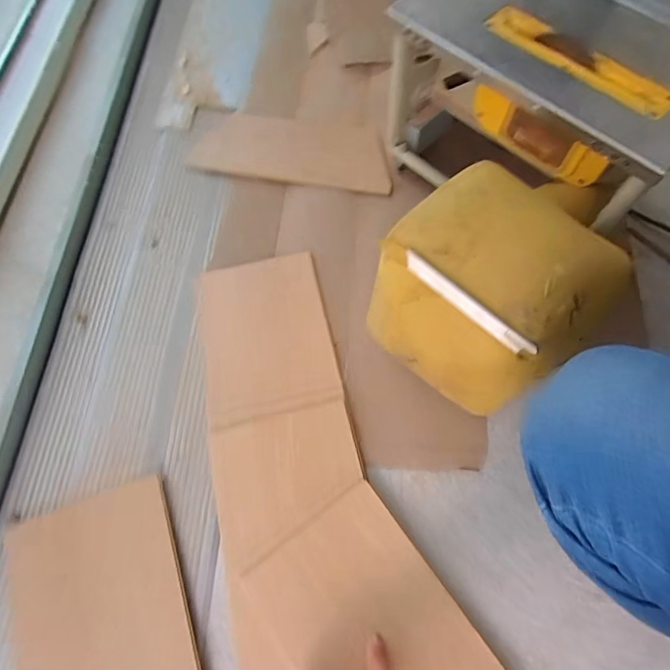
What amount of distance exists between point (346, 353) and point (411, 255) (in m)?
0.27

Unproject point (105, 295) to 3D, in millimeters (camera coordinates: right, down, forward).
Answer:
(-385, -66, 722)

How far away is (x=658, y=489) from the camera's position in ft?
0.85

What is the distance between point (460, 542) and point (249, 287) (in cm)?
49.3

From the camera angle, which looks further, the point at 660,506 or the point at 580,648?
the point at 580,648

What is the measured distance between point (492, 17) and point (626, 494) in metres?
0.58

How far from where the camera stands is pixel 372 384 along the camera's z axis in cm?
66.4

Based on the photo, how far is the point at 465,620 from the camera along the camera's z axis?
1.801 ft

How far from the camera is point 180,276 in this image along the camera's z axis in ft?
2.44

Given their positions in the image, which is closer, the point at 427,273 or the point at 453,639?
the point at 427,273

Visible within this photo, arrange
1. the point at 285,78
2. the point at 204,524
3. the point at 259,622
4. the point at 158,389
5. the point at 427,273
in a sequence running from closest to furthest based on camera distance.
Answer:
the point at 427,273, the point at 259,622, the point at 204,524, the point at 158,389, the point at 285,78

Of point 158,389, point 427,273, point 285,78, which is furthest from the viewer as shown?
point 285,78

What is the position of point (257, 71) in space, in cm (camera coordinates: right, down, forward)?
(-17.7, -60.1, 98.2)

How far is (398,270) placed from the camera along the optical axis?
1.587 feet

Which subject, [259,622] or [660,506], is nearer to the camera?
[660,506]

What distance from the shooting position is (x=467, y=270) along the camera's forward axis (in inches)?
17.62

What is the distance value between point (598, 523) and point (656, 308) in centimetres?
59.1

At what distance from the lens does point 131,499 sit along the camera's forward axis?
60.3cm

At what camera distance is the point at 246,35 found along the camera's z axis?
0.96 m

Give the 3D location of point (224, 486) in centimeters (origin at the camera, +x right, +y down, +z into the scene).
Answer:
(-15.6, 21.4, 61.0)

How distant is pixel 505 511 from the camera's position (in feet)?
1.96

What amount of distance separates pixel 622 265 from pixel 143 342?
2.209 ft

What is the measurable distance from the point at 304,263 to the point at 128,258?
309mm
